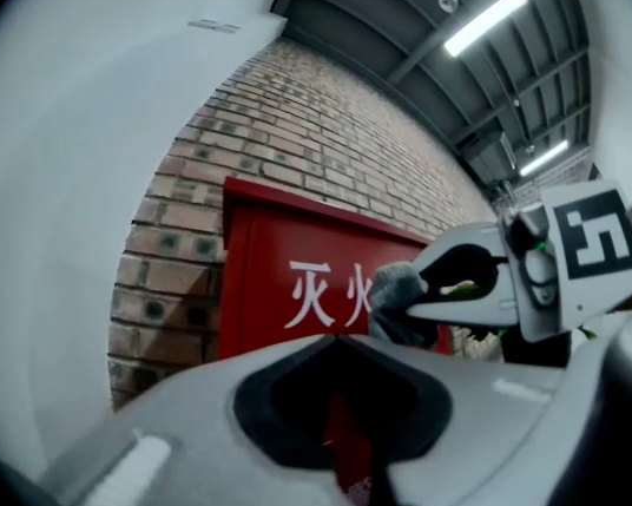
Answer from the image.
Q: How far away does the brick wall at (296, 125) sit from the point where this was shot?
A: approx. 0.552m
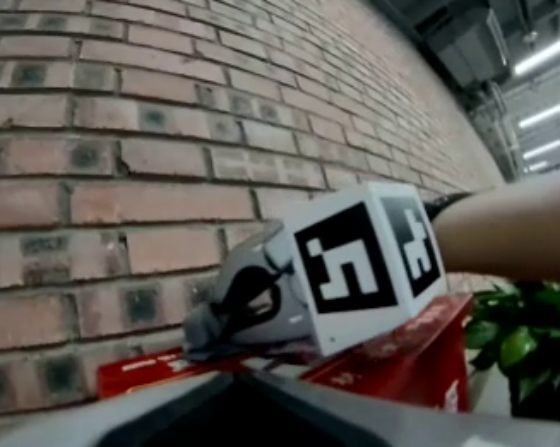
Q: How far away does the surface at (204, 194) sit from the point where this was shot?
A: approx. 0.323m
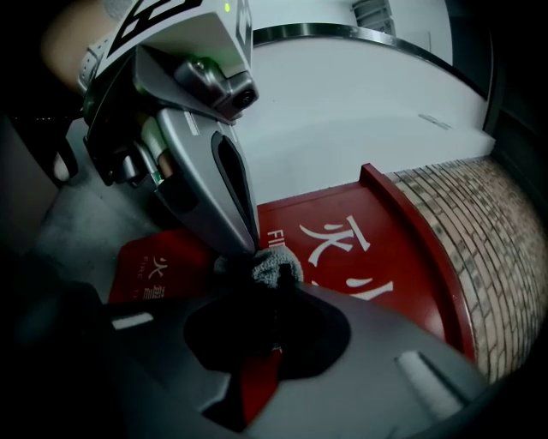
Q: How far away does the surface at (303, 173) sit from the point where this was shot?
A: approx. 0.416m
